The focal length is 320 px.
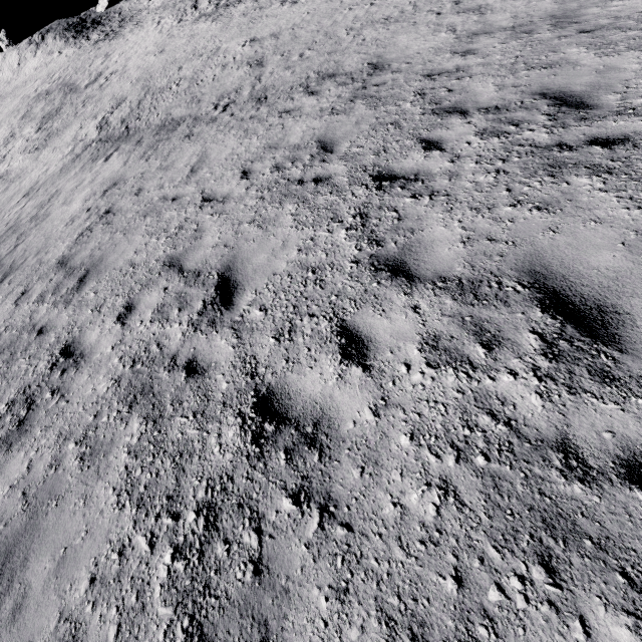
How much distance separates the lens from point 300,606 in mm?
2082

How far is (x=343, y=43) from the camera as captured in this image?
37.2ft

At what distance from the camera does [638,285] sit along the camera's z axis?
8.90ft

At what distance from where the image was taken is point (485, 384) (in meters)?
2.63

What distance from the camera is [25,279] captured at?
314 inches

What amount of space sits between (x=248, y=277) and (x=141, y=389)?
6.68ft

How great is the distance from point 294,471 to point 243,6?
1196 inches

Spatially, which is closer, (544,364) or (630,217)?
(544,364)

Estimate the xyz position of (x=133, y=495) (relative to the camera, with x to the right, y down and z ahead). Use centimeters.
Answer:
(-176, 164, 302)

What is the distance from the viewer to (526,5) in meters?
7.98

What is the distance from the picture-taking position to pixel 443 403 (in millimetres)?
2645

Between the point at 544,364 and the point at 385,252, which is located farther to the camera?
the point at 385,252

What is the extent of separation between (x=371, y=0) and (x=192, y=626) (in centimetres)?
1894

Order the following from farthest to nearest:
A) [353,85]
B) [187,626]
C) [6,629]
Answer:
[353,85], [6,629], [187,626]

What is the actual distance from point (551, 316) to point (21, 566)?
206 inches

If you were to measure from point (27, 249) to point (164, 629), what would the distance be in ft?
37.5

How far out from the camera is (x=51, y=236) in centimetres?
957

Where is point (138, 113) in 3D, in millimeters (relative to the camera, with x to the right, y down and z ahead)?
(-9279, -10557, 16359)

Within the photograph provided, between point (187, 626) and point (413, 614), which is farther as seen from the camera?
point (187, 626)

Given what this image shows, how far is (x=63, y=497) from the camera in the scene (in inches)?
129

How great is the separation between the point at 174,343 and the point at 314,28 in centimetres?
1594

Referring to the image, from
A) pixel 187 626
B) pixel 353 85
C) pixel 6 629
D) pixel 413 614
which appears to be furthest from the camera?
pixel 353 85

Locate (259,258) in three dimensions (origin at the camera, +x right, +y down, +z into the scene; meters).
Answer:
(-0.96, -0.97, 4.98)
